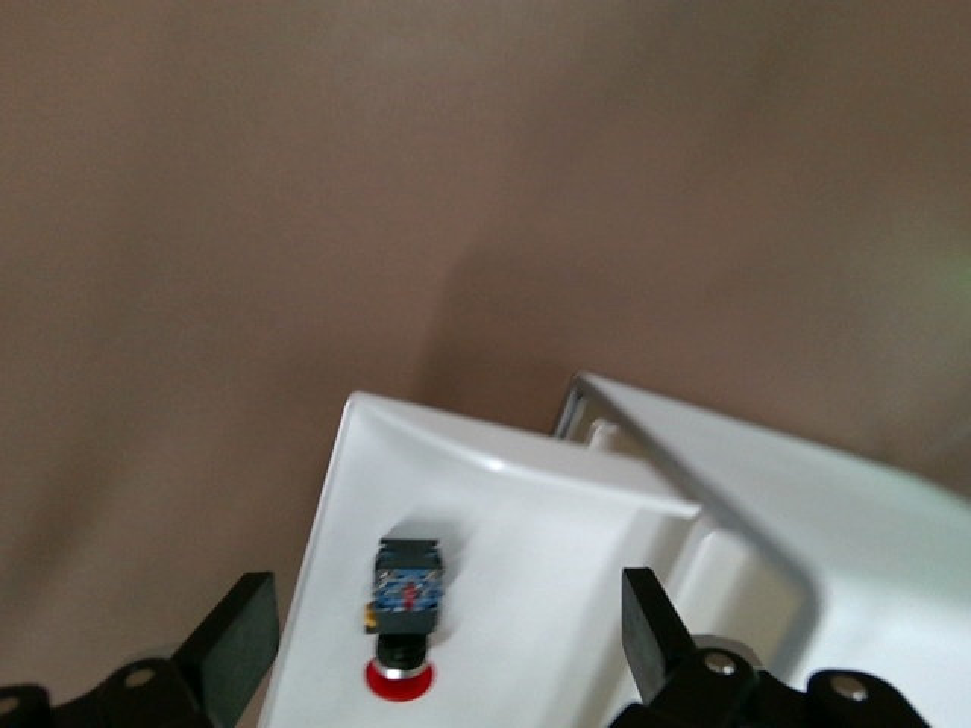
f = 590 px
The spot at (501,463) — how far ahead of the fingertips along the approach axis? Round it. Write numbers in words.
nine centimetres
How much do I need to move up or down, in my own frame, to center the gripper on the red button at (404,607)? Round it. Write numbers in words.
down by seven centimetres
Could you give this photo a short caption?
Gripper above a push-button switch in a white container
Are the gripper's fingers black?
Yes, the gripper's fingers are black.
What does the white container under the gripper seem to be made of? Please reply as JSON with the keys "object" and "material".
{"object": "white container", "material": "plastic"}
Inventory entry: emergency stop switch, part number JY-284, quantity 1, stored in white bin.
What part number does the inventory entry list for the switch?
JY-284
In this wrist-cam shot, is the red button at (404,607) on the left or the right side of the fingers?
left
